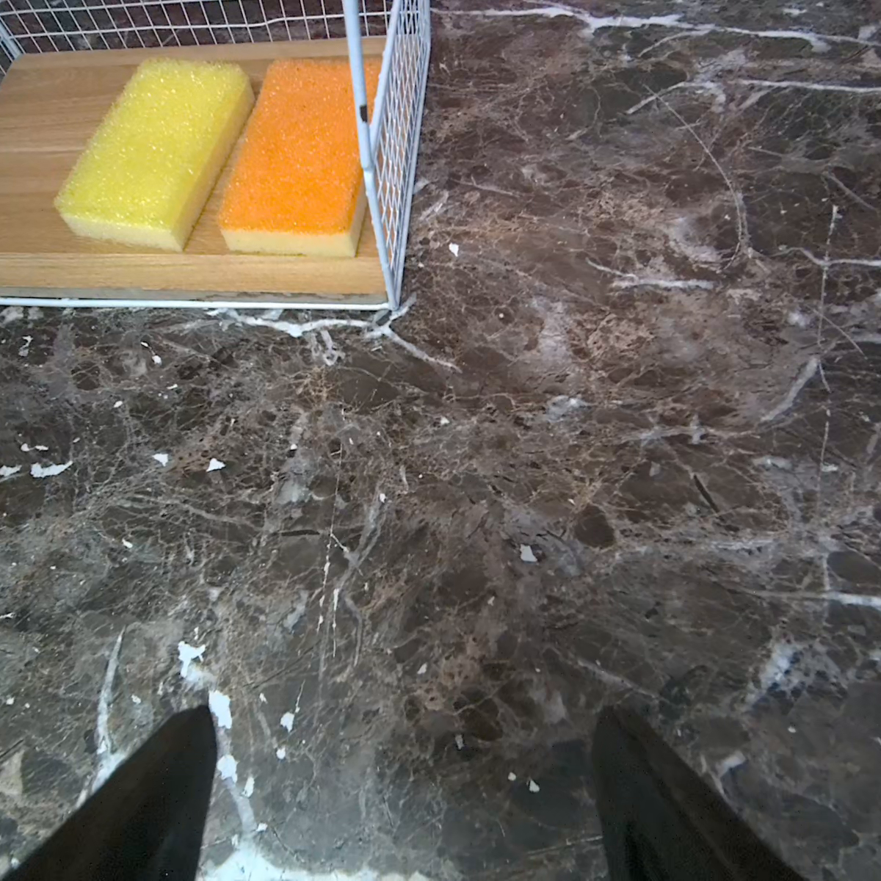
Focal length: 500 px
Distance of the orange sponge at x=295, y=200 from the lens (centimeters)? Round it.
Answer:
Around 25 cm.
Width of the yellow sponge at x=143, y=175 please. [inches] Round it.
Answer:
3 in wide.
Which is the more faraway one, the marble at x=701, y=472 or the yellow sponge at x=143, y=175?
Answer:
I think the yellow sponge.
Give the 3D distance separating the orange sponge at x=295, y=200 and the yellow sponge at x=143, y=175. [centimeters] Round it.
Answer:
I get 9 cm.
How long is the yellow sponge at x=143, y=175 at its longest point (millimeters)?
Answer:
Probably 118 mm.
